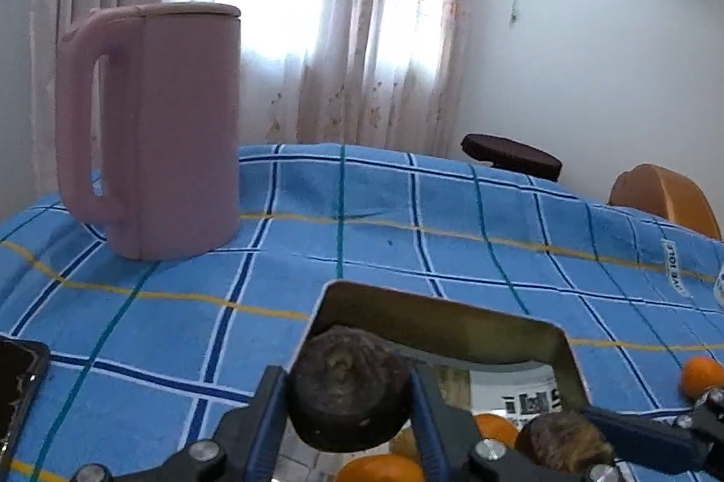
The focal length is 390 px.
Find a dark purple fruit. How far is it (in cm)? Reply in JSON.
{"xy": [348, 396], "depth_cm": 10.7}
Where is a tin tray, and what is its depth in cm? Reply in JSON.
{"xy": [440, 326], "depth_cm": 22.9}
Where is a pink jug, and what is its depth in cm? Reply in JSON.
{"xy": [156, 132], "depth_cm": 25.6}
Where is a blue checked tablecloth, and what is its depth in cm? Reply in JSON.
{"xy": [169, 326], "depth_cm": 23.3}
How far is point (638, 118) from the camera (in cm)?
177.8
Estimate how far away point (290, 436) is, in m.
0.18
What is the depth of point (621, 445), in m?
0.11
